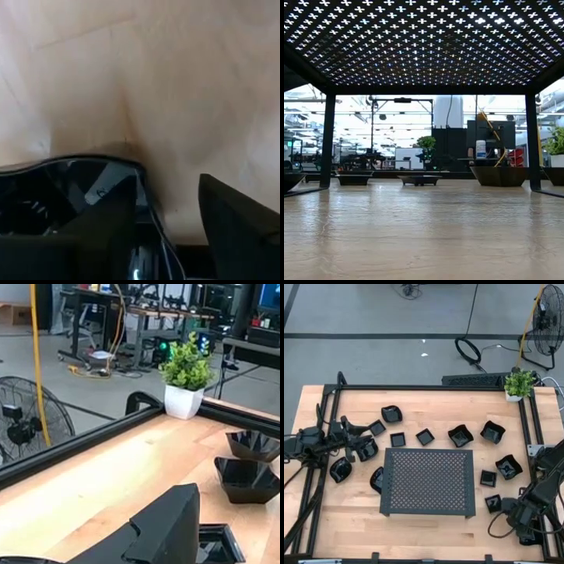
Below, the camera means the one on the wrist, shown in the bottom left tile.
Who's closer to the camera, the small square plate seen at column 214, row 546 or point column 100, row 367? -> small square plate seen at column 214, row 546
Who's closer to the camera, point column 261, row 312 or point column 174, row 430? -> point column 174, row 430
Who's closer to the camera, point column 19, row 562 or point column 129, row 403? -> point column 19, row 562
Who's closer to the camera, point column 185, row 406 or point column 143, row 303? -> point column 185, row 406
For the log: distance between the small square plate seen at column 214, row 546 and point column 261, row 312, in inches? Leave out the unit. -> 39.0
